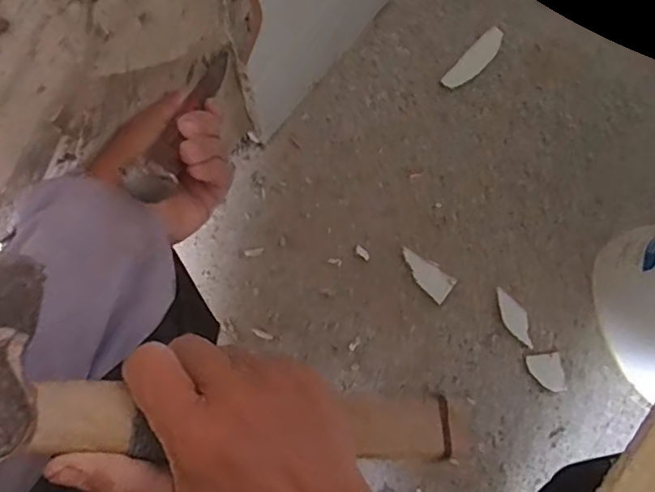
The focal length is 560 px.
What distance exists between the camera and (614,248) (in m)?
0.64

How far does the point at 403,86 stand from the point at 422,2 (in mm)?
122

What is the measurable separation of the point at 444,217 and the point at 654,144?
273 mm

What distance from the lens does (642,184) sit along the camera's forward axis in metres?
0.66

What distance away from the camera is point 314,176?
669 mm

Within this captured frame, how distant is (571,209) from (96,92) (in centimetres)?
53.5

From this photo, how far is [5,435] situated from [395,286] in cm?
47.5

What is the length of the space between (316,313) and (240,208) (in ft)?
0.51

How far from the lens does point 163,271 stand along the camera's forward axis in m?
0.35

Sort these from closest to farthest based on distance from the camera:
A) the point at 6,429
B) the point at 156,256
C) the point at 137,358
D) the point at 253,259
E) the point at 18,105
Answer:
the point at 6,429
the point at 137,358
the point at 18,105
the point at 156,256
the point at 253,259

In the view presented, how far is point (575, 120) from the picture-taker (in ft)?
2.26

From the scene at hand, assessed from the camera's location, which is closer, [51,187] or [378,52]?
[51,187]

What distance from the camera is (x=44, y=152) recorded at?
1.182 feet

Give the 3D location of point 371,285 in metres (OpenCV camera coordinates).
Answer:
(0.051, 0.045, 0.641)

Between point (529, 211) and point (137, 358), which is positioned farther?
point (529, 211)

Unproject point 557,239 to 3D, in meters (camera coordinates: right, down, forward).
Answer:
(0.271, -0.007, 0.658)

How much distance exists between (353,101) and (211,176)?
35.5 centimetres

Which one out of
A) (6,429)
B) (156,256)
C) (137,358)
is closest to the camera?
(6,429)

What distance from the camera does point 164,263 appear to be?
35.4 centimetres

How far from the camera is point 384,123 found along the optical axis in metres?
0.68

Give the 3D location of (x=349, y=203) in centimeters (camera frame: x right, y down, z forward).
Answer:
(2.7, -5.1, 66.3)

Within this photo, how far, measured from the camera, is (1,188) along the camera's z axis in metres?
0.34

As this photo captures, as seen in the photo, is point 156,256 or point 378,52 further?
point 378,52
